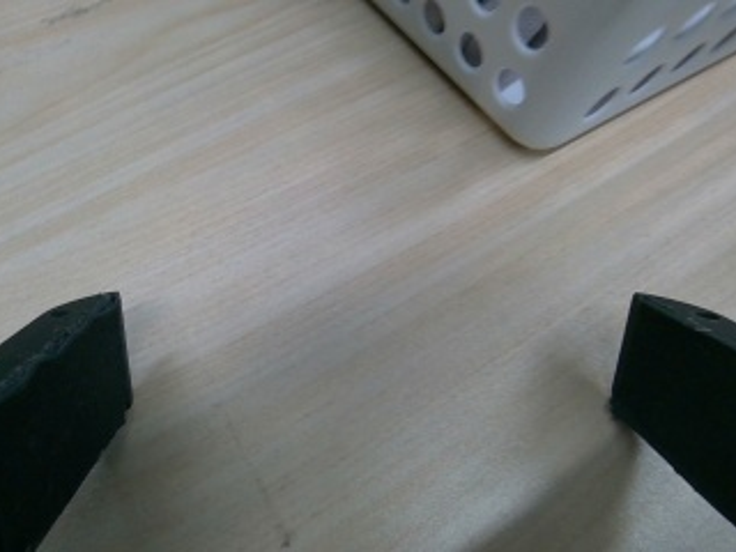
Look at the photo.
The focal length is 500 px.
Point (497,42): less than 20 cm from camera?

yes

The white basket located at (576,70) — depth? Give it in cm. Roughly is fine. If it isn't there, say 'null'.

11

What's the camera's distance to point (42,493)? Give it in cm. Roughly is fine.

6

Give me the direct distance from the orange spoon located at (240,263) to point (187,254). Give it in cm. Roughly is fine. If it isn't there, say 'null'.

null

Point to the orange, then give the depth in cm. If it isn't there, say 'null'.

null

